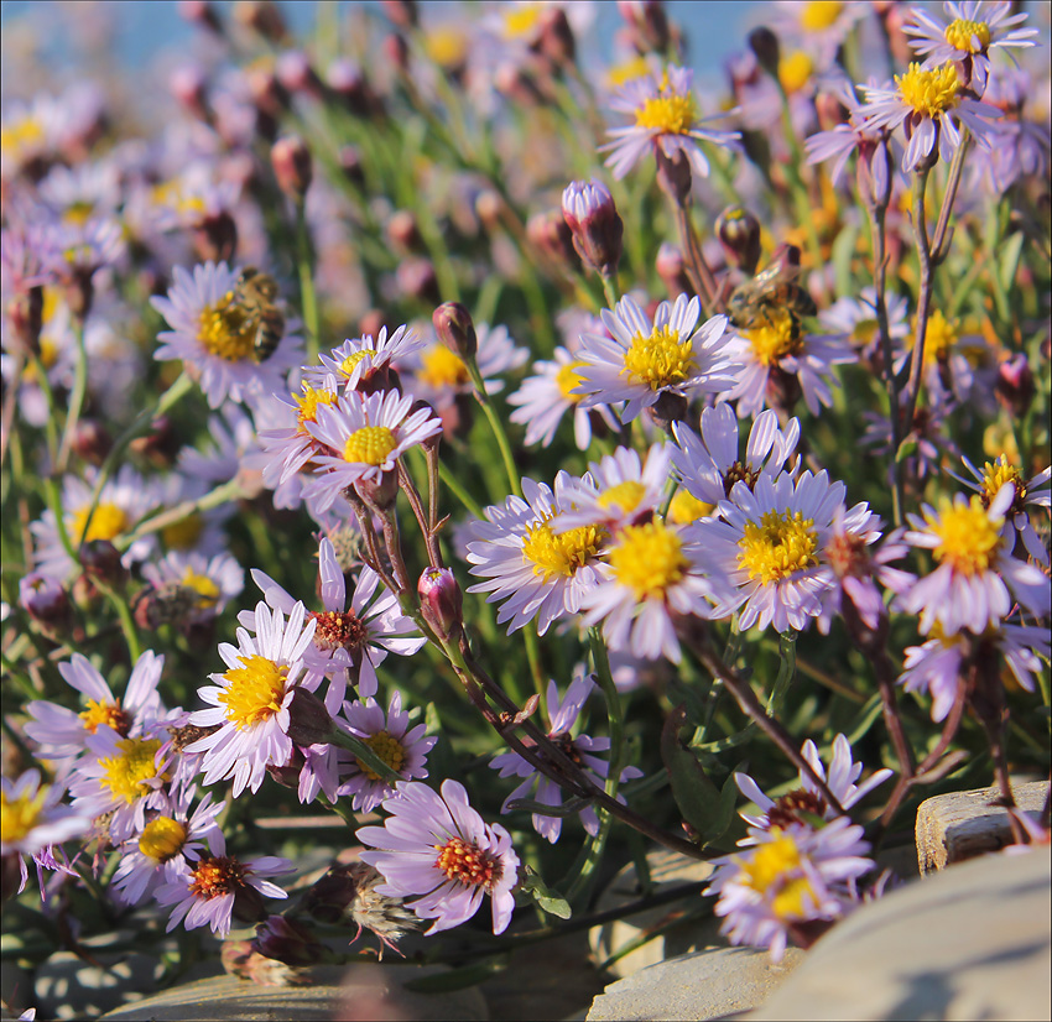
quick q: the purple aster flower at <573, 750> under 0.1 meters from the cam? nope
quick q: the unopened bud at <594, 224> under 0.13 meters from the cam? nope
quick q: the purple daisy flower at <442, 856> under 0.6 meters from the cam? yep
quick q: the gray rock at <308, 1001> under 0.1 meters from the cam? nope
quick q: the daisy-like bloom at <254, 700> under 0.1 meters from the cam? nope
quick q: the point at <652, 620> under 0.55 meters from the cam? yep
